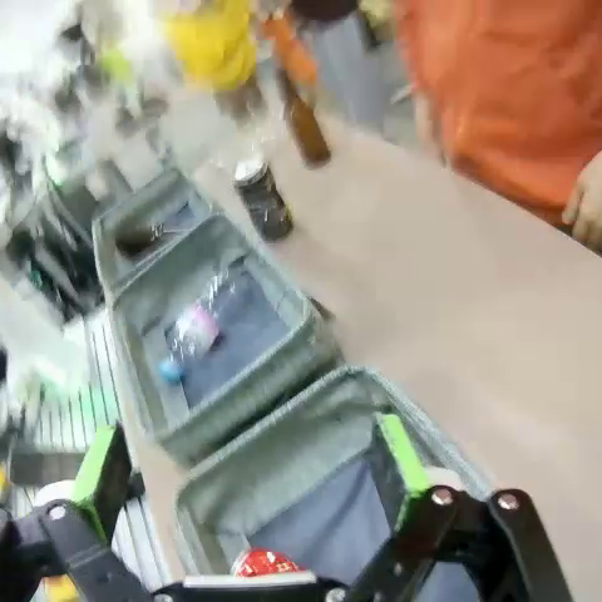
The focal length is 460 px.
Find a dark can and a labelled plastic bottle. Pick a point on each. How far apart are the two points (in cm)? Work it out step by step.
Dark can: pixel (253, 181), depth ≈ 62.3 cm
Labelled plastic bottle: pixel (198, 329), depth ≈ 59.2 cm
Difference in the image plane ≈ 21.9 cm
Depth difference = 62.3 - 59.2 = 3.1 cm
Total distance = sqrt(difference in the image plane^2 + depth difference^2) = sqrt(21.9^2 + 3.1^2) = 22.1 cm
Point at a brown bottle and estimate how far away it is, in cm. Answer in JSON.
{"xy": [301, 118], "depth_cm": 74.2}
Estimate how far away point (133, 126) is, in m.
2.17
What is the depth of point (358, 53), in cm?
182.8
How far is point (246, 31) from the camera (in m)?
2.21
